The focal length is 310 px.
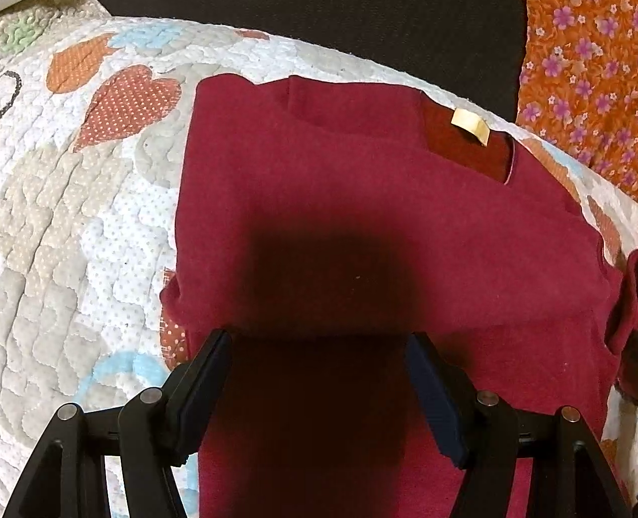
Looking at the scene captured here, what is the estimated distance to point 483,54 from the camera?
0.280m

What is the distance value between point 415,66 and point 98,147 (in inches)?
13.73

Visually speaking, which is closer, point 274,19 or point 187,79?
point 187,79

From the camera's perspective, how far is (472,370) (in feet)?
0.517

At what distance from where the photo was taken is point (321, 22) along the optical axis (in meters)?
0.287

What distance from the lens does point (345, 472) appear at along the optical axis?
12.5 cm

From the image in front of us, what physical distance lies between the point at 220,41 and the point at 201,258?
24.2 centimetres

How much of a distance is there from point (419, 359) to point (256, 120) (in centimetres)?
16.1

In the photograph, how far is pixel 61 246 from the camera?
14.2cm

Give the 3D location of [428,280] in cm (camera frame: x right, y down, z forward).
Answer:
(6.1, 1.2, 16.5)

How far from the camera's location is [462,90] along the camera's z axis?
1.083ft

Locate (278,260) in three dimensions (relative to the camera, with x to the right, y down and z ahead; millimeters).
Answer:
(-20, 1, 154)

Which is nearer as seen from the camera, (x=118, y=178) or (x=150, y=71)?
(x=118, y=178)

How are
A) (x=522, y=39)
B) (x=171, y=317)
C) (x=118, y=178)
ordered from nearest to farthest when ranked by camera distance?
(x=171, y=317)
(x=118, y=178)
(x=522, y=39)

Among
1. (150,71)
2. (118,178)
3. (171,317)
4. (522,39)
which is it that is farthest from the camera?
(522,39)

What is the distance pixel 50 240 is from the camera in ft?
0.456

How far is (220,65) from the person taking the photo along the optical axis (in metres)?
0.225

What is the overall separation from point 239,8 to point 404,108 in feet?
0.821

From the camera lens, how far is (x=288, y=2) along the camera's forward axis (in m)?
0.269

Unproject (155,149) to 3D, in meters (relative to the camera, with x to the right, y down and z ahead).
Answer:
(-0.110, -0.074, 0.180)

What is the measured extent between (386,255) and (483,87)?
0.325m

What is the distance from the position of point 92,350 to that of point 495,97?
487 mm

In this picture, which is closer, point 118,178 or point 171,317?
point 171,317
